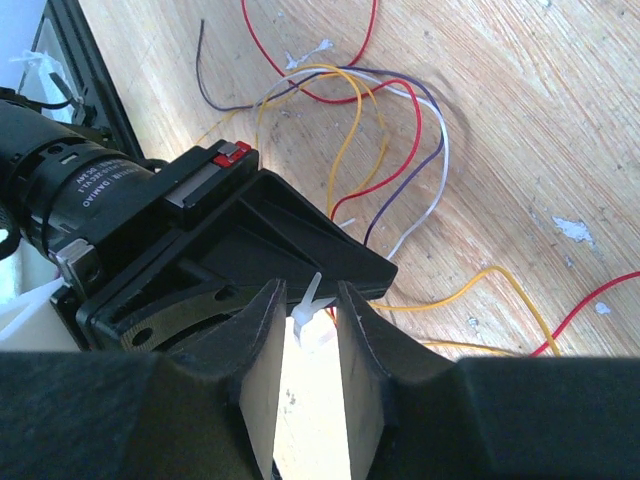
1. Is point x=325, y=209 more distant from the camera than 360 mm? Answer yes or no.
no
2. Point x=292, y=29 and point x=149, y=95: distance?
19.0 cm
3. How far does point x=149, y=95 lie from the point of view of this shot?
38.7 cm
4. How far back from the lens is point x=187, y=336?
15.0 cm
